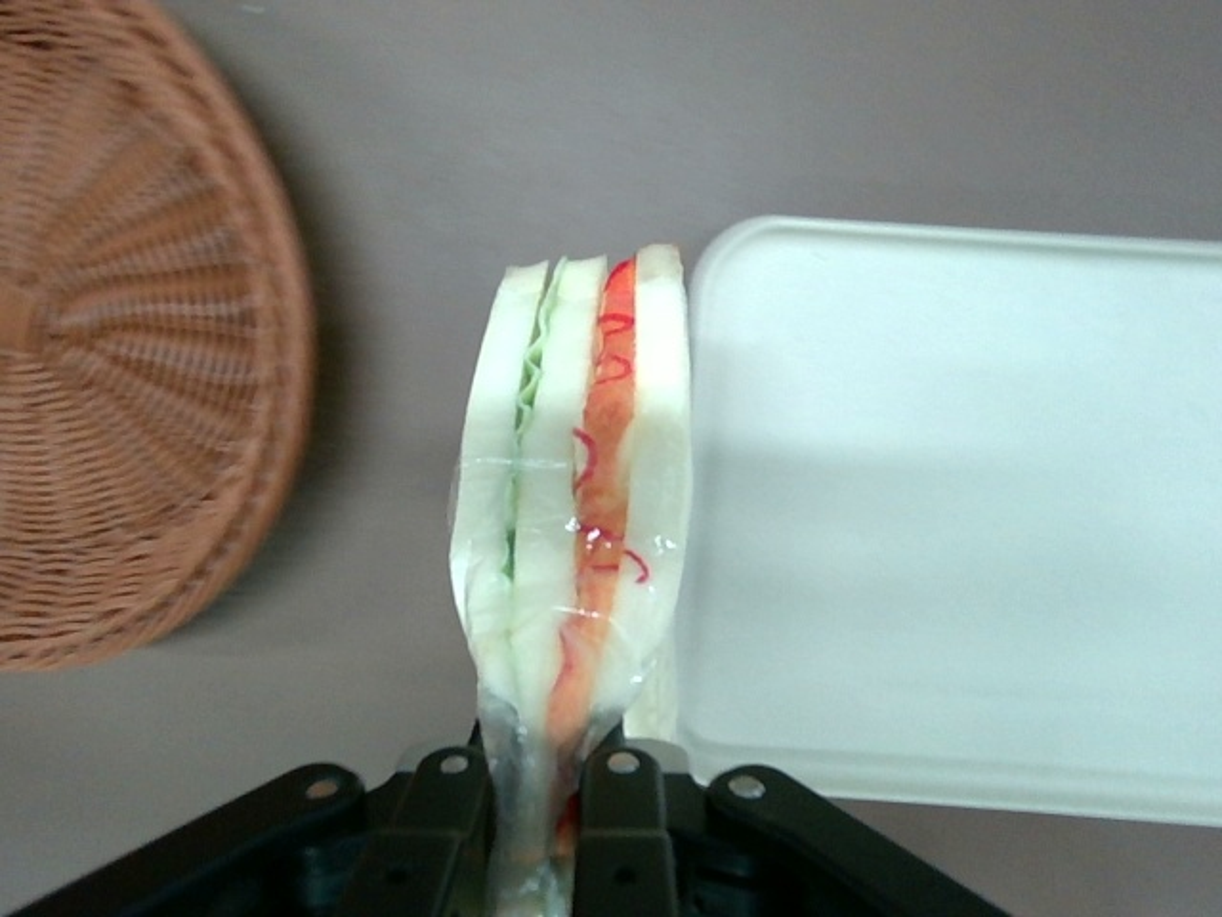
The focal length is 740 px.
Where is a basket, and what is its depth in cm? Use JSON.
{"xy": [134, 344], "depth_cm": 31.8}
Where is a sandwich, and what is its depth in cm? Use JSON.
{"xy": [573, 554], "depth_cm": 14.5}
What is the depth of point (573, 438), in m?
0.16
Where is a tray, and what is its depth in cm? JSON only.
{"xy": [955, 516], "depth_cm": 33.5}
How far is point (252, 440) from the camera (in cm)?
28.4
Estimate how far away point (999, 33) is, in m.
0.29
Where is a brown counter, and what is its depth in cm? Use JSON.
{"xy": [764, 115], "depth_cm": 30.4}
